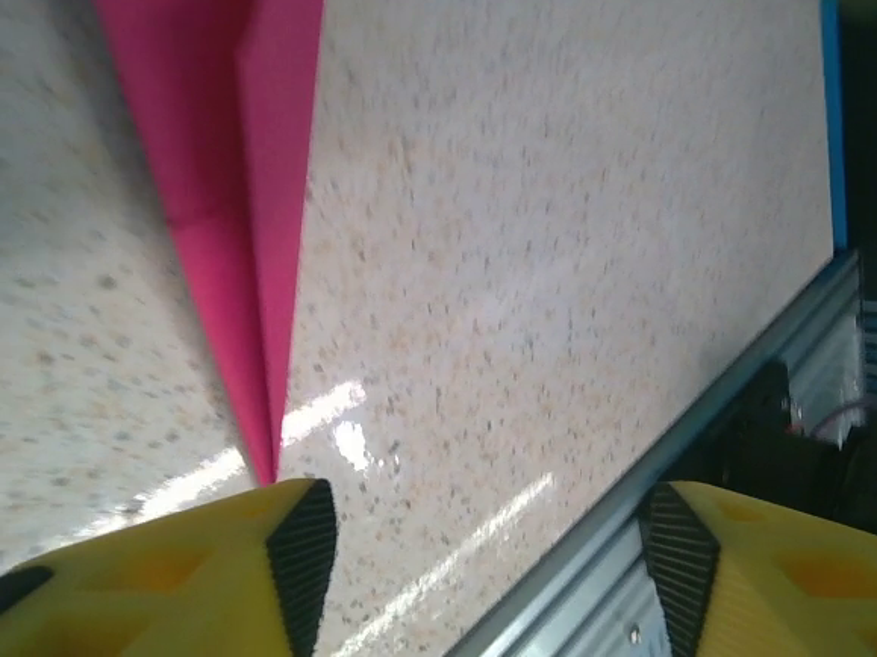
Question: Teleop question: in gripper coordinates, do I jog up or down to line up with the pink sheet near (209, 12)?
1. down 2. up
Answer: 2

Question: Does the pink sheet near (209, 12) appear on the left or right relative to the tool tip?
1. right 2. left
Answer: 2

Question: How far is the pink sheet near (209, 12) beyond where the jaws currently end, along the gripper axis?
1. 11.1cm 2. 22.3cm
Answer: 1

